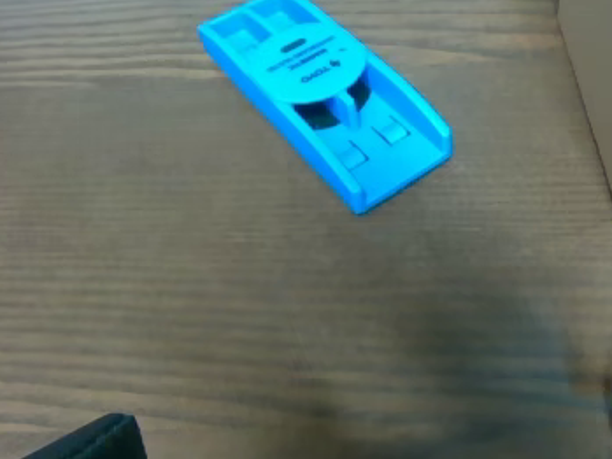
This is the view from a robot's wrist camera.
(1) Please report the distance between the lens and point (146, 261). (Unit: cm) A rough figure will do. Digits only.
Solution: 25
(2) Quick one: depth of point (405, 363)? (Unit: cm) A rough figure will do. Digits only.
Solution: 20
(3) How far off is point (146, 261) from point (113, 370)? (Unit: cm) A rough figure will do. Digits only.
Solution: 5
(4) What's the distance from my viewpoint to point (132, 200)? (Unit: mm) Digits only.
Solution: 271
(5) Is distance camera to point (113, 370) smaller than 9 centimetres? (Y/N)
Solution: N
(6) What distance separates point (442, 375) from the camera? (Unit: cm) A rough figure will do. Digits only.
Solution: 19
